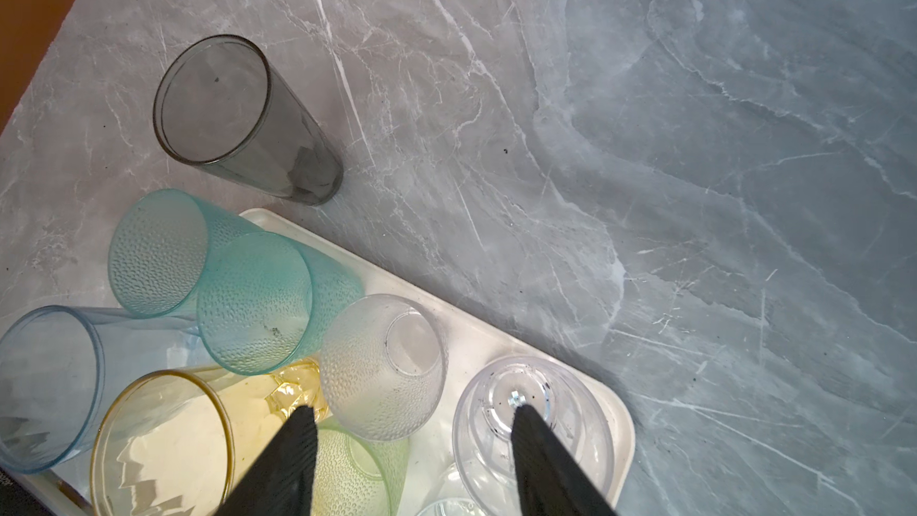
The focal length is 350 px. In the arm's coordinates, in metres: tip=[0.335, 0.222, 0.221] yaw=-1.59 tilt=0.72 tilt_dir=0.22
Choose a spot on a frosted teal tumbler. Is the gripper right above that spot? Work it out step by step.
Frosted teal tumbler: at (172, 231)
Spot straight below the gripper: (467, 347)
Offset right in the picture ~ -0.182 m
Offset up in the picture ~ 0.076 m
Picture right, in the arm's axes = (cos(yaw), sin(yaw)) = (cos(-1.59), sin(-1.59)) = (-0.019, -1.000)
Picture up, in the arm's axes = (-sin(yaw), cos(yaw)) = (1.000, -0.019)
Move = offset right * picture right + offset up * picture up = -0.182 * (-0.019, -1.000) + 0.076 * (1.000, -0.019) = (0.079, 0.181) m
Target = tip + move = (0.335, 0.222) + (0.079, 0.181) = (0.414, 0.403) m
Length of the move = sqrt(0.079**2 + 0.181**2) = 0.197 m
Lined up (within 0.02 m)? 0.197 >= 0.02, so no
